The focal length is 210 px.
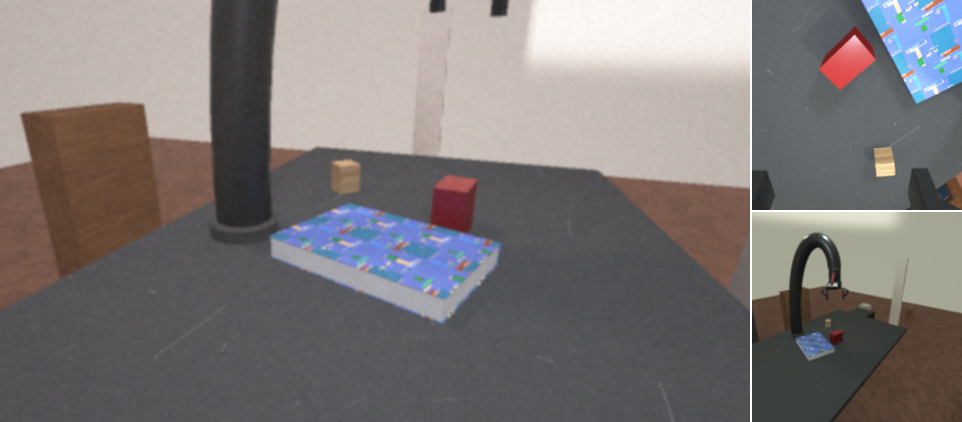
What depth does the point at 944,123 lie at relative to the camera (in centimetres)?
44.0

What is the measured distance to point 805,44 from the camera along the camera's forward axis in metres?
0.364

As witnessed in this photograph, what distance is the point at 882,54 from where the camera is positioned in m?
0.372

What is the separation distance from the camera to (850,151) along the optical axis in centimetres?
47.9

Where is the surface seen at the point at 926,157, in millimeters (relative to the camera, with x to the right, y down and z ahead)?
(162, 123, 486)

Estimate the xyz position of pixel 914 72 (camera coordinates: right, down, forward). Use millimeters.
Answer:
(96, -53, 360)

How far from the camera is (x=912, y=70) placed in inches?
14.06

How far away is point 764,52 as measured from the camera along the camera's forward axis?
37.0 centimetres

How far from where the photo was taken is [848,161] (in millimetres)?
493

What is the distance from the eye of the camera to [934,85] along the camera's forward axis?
0.370 m

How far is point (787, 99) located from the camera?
0.415 meters
